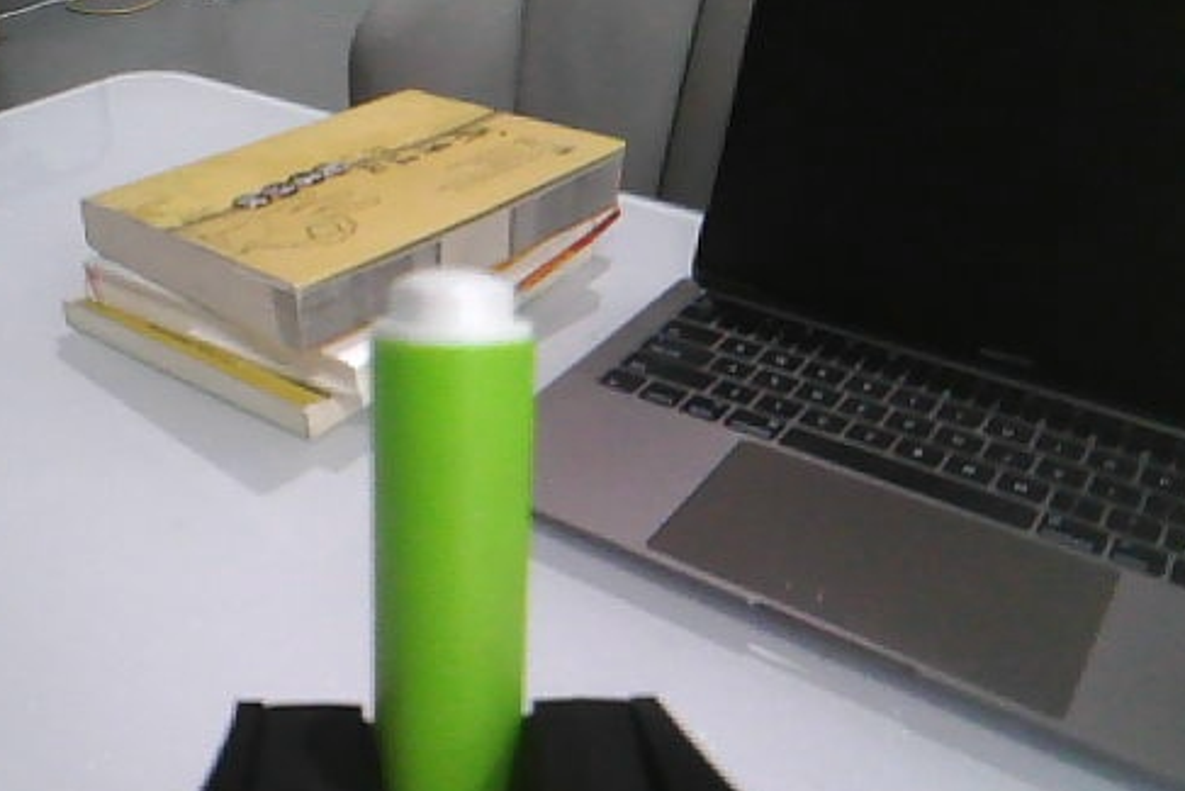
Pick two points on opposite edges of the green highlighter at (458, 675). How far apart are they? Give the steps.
True span: about 1.3 cm
Edge pixels: (375, 675), (524, 675)
Span in the image = 524 - 375 = 149 px
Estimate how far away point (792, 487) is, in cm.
44.8
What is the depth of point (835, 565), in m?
0.412
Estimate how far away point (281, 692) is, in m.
0.373
